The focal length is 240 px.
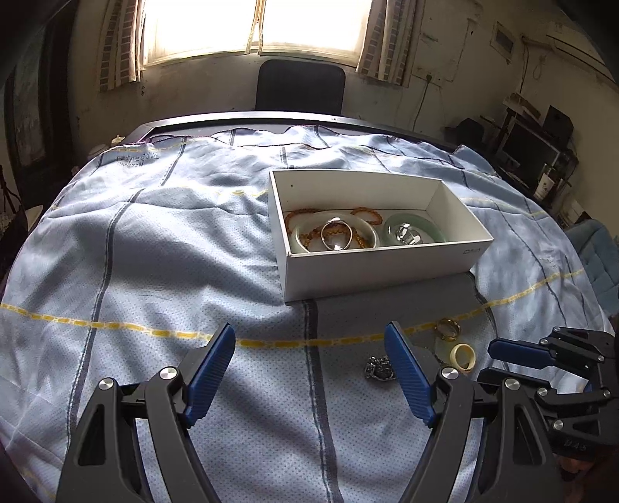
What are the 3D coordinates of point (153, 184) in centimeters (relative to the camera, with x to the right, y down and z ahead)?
(-19.5, -9.8, 23.7)

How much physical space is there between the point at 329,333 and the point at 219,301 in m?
0.073

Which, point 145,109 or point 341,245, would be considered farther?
point 145,109

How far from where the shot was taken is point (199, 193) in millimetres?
204

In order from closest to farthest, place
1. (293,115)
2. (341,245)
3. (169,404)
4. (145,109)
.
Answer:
(169,404) → (341,245) → (293,115) → (145,109)

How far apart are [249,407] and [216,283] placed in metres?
0.085

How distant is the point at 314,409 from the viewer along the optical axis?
11.4 cm

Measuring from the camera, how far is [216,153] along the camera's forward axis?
0.274 metres

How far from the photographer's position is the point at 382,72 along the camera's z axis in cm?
82.0

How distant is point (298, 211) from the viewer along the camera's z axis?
0.214m

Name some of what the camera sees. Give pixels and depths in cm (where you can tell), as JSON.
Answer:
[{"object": "pale bangle", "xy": [296, 234]}, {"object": "silver ring", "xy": [337, 238]}, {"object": "dark table", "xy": [240, 118], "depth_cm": 41.1}, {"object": "blue quilted cloth", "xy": [155, 252], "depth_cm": 15.0}, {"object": "green bangle", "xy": [433, 228]}, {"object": "black chair", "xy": [300, 87], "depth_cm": 91.5}]

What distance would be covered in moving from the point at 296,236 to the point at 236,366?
0.335 feet

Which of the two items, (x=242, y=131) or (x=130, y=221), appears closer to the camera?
(x=130, y=221)

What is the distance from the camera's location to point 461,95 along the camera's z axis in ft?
3.321

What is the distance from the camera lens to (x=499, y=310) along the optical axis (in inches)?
6.89

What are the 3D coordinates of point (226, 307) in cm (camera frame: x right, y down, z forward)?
(-5.2, 2.7, 14.1)

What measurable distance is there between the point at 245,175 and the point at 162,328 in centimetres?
18.9

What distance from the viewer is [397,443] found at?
103 mm
